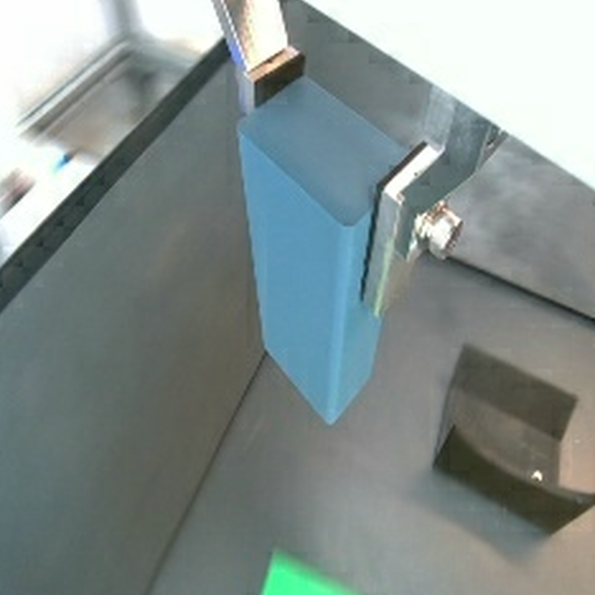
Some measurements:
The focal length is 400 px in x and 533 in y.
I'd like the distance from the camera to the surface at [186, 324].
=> 16 inches
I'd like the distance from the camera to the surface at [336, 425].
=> 17 inches
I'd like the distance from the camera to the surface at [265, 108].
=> 5 inches
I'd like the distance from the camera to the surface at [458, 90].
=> 3 inches
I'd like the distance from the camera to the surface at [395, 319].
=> 20 inches
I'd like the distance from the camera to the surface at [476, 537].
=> 15 inches
